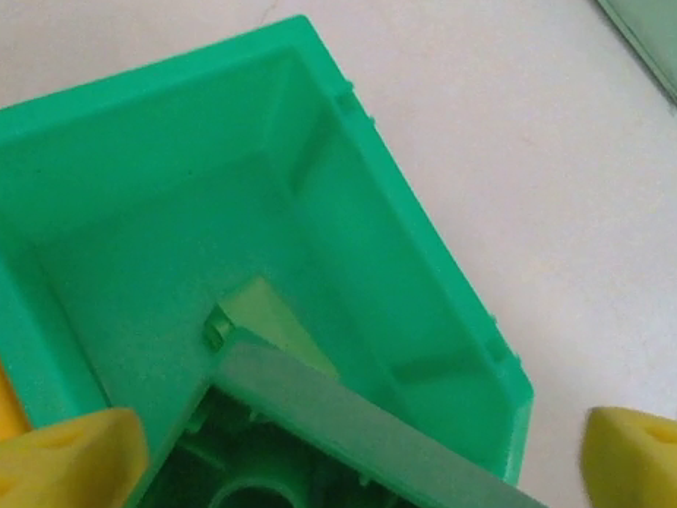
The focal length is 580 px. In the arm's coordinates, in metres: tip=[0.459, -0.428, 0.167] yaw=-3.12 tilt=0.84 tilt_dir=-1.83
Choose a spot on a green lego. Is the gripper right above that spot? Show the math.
Green lego: at (367, 438)
Spot straight below the gripper: (362, 438)
Offset right in the picture: about -0.004 m
Offset up in the picture: about 0.000 m
Picture right, in the arm's axes = (cos(yaw), sin(yaw)) = (cos(-3.12), sin(-3.12)) = (-1.000, -0.022)
Picture up, in the arm's axes = (-sin(yaw), cos(yaw)) = (0.022, -1.000)
Move = offset right * picture right + offset up * picture up = -0.004 * (-1.000, -0.022) + 0.000 * (0.022, -1.000) = (0.004, 0.000) m
Goal = tip + move = (0.459, -0.428) + (0.004, 0.000) = (0.463, -0.428) m
Distance to move = sqrt(0.004^2 + 0.000^2) = 0.004 m
Lined up (within 0.02 m)? 0.004 < 0.02, so yes
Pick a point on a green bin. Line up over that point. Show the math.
Green bin: at (106, 98)
Spot straight below the gripper: (362, 438)
Offset right in the picture: about -0.056 m
Offset up in the picture: about 0.091 m
Picture right, in the arm's axes = (cos(yaw), sin(yaw)) = (cos(-3.12), sin(-3.12)) = (-1.000, -0.022)
Picture up, in the arm's axes = (-sin(yaw), cos(yaw)) = (0.022, -1.000)
Move = offset right * picture right + offset up * picture up = -0.056 * (-1.000, -0.022) + 0.091 * (0.022, -1.000) = (0.058, -0.090) m
Goal = tip + move = (0.459, -0.428) + (0.058, -0.090) = (0.517, -0.518) m
Distance to move = sqrt(0.058^2 + (-0.090)^2) = 0.107 m
Lined up to begin with (within 0.02 m)? 0.107 >= 0.02, so no
